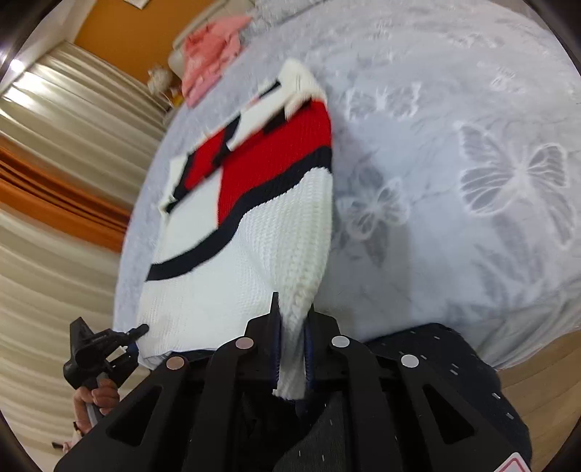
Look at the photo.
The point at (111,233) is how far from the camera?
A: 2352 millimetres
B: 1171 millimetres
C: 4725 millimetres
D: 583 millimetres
B
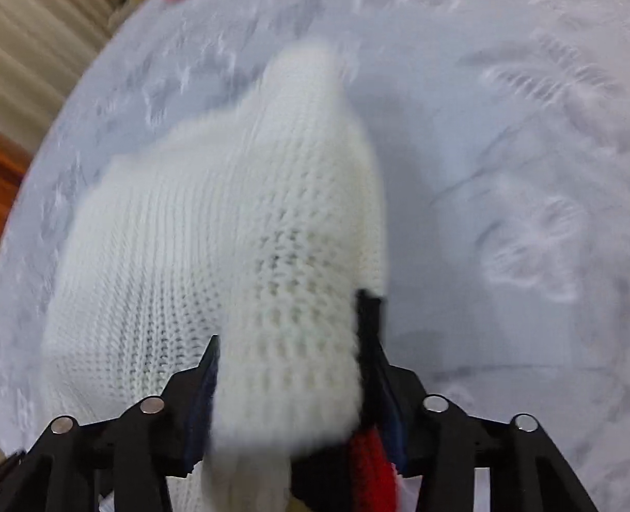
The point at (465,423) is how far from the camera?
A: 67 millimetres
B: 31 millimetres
A
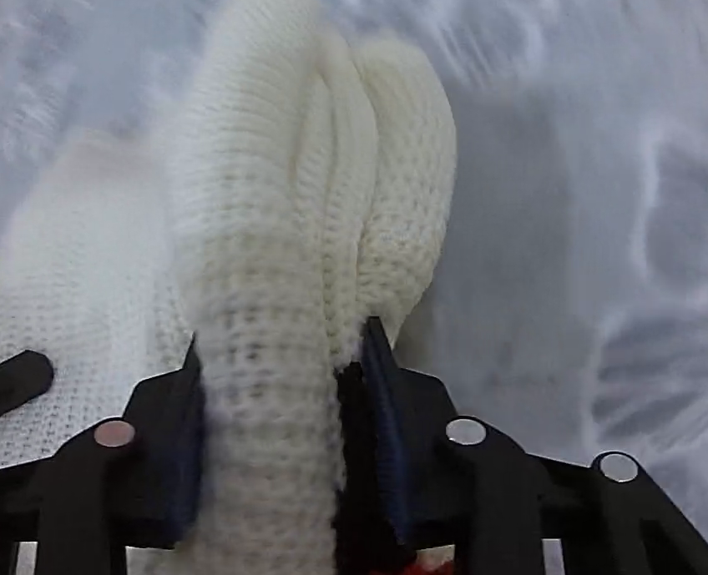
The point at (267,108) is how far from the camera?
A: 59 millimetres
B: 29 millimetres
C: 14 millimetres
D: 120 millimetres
D
